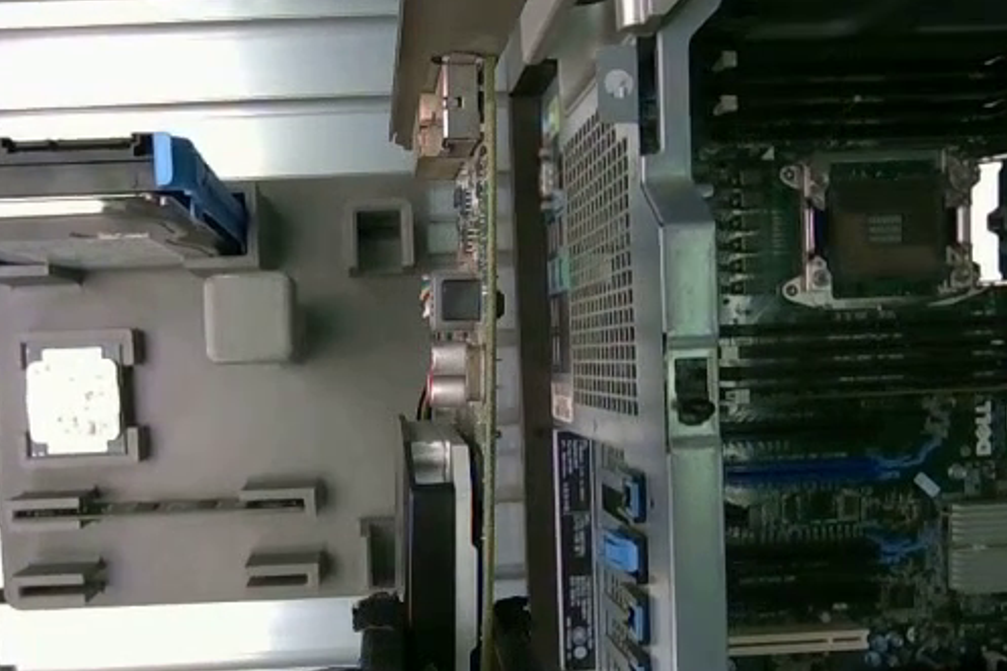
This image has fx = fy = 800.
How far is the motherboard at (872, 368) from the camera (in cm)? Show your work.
True size ≈ 30.6 cm
Edge pixels: (872, 43), (872, 669)
Size in the image = 669 - 43 = 626 px
Depth = focal length * true size / size in the image = 800 * 30.6 / 626 = 39.1 cm
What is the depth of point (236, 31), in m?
0.40
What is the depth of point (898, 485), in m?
0.39
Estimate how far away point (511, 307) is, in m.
0.40
